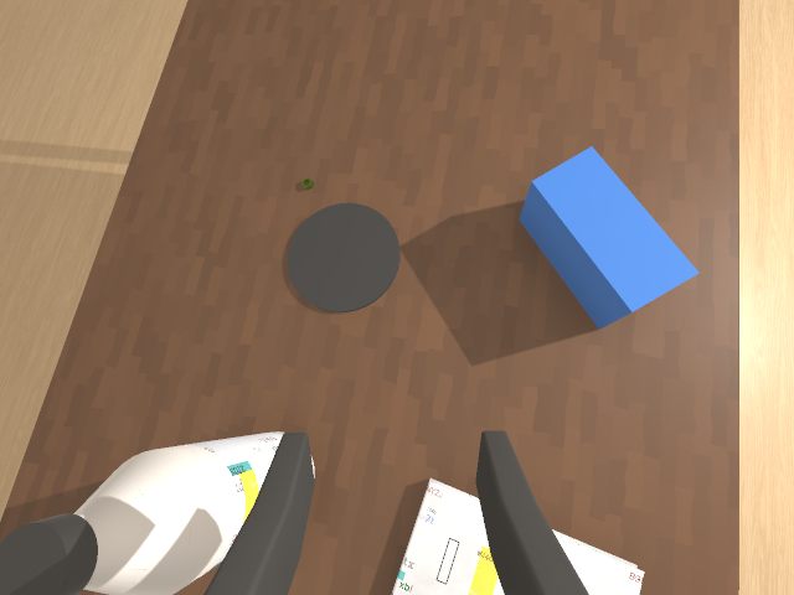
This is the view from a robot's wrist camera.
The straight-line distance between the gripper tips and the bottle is one hundred twenty-two millimetres.
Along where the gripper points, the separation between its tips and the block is one hundred seventy-seven millimetres.
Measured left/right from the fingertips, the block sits one hundred forty-one millimetres to the right.
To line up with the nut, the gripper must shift left.
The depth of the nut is four hundred two millimetres.
